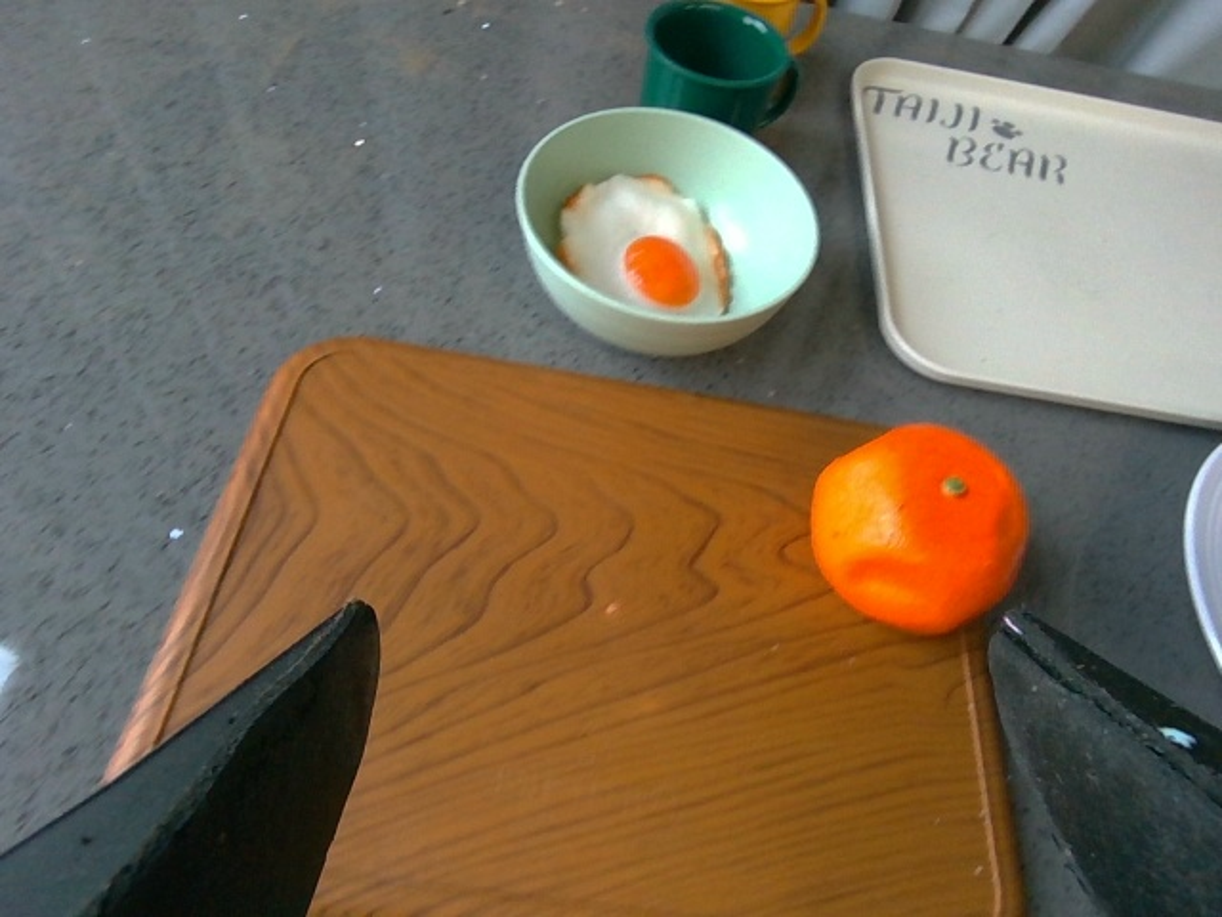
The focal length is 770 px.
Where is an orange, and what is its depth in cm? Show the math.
Location: (919, 514)
Endpoints: (825, 578), (1018, 481)
Span in the image = √((1018 - 825)² + (578 - 481)²) = 216 px
Physical span ≈ 7.2 cm
Distance = focal length × physical span / span in the image = 770 × 7.2 / 216 = 25.7 cm
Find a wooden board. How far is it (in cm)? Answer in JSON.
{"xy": [638, 717], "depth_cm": 25.9}
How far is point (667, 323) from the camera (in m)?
0.29
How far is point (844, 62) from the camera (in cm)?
51.0
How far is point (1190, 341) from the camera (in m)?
0.41
